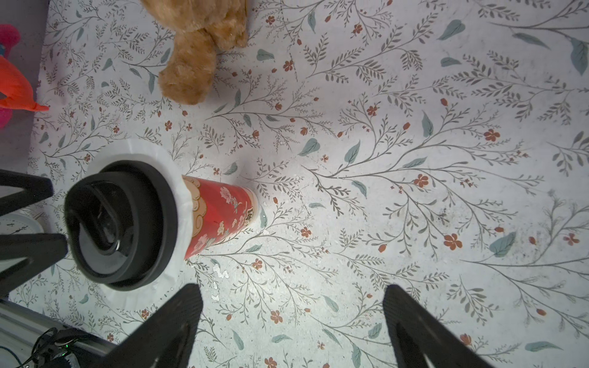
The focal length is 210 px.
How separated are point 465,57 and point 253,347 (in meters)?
0.47

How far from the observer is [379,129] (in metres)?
0.28

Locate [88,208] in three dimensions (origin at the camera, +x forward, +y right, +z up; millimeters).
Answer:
(150, -148, -19)

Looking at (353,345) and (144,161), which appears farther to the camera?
(353,345)

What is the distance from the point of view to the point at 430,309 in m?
0.25

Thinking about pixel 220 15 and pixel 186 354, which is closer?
pixel 186 354

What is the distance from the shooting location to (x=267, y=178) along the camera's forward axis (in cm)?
32.1

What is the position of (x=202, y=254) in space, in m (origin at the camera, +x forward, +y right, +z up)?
(0.343, -0.149, -0.115)

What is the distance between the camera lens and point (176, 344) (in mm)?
82

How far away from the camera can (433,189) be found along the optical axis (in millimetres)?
261

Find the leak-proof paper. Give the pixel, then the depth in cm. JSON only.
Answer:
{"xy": [180, 222], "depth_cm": 15.2}

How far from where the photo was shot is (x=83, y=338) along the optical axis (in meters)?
0.39

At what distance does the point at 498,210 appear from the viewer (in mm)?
242

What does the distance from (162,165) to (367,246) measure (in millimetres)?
251

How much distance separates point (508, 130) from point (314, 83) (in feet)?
0.81

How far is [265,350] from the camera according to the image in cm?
30.5

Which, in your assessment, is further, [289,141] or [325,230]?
[289,141]

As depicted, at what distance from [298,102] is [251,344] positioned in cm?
34.9
